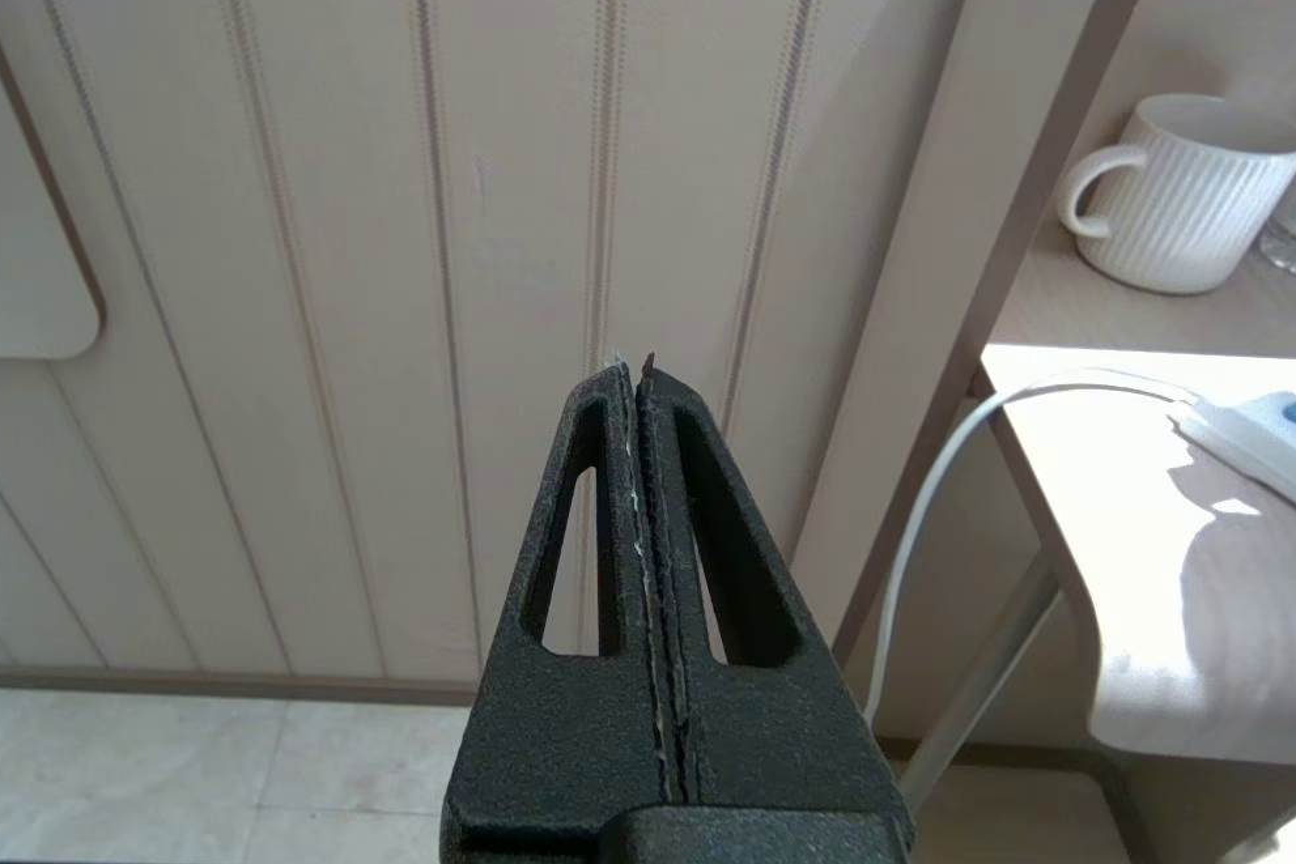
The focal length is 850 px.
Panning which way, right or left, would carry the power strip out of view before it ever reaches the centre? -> Left.
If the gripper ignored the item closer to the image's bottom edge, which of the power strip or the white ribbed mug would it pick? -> The white ribbed mug.
